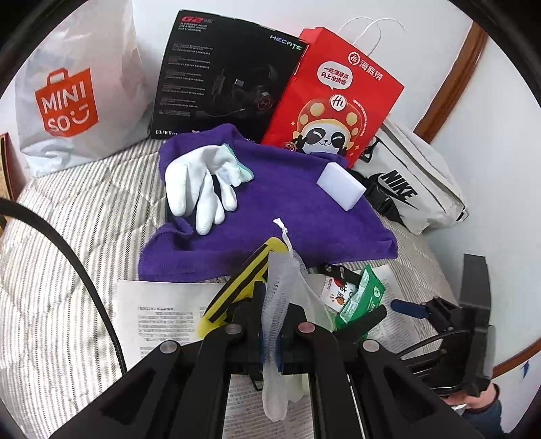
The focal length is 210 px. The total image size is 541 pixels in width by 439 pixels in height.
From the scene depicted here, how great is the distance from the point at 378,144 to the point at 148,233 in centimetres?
48.4

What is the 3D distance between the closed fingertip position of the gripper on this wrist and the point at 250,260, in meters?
0.04

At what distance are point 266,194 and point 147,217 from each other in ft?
0.56

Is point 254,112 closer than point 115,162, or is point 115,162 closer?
point 115,162

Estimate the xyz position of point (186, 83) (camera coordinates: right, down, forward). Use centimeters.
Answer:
(-12.4, -23.2, 24.0)

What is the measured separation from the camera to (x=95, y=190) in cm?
20.0

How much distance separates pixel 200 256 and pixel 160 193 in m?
0.13

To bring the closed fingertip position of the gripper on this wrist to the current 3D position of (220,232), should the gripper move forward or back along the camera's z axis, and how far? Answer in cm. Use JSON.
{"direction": "forward", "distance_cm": 10.1}

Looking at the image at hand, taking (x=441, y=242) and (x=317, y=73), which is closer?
(x=317, y=73)

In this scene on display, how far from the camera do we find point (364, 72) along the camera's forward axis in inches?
10.46

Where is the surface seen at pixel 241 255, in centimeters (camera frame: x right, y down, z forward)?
(-2.3, 1.9, 18.7)

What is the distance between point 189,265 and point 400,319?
298 mm

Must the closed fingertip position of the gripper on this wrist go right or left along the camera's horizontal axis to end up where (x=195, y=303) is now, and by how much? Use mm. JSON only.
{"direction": "left", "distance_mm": 66}

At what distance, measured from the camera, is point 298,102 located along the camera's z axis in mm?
308

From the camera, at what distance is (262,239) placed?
0.24 metres

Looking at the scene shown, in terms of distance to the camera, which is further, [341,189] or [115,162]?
[341,189]

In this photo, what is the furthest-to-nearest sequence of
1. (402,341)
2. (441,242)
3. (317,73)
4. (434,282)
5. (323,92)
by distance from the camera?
(441,242)
(434,282)
(323,92)
(317,73)
(402,341)

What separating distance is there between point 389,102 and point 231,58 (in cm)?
32.6

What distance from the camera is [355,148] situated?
1.349 ft

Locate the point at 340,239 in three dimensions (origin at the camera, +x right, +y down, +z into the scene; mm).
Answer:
(111, 7, 304)

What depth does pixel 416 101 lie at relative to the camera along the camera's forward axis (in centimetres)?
44.3

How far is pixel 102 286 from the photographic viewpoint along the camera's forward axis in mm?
147

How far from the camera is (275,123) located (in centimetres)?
33.8

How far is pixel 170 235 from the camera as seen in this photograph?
0.17 m

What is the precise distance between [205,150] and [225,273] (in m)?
0.14

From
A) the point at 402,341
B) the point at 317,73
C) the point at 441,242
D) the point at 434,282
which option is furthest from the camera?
the point at 441,242

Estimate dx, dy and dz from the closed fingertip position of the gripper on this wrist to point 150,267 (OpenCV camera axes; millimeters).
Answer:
(-101, -6, 28)
